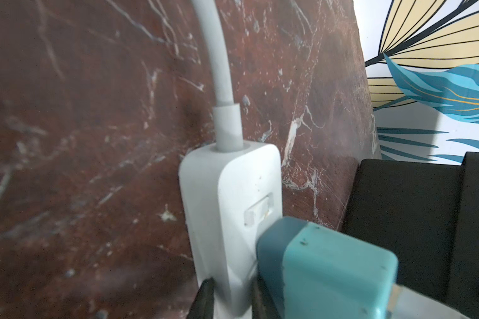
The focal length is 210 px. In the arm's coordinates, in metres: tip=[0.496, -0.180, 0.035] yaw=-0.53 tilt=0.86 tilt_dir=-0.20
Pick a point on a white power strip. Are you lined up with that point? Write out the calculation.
White power strip: at (230, 184)
Going straight down, the gripper lands at: (231, 287)
Offset right in the picture ≈ -0.007 m
Offset up in the picture ≈ 0.048 m
Picture right, in the arm's axes = (cos(yaw), sin(yaw)) = (cos(-0.53), sin(-0.53)) = (0.863, -0.506)
Picture up, in the arm's axes = (-sin(yaw), cos(yaw)) = (0.506, 0.863)
Move = offset right · picture right + offset up · picture up = -0.007 · (0.863, -0.506) + 0.048 · (0.506, 0.863) = (0.018, 0.045) m
Target = tip + move = (0.496, -0.180) + (0.018, 0.045) = (0.514, -0.135) m
Distance to move = √(0.018² + 0.045²) = 0.048 m
Lined up (within 0.02 m)? 0.048 ≥ 0.02, so no
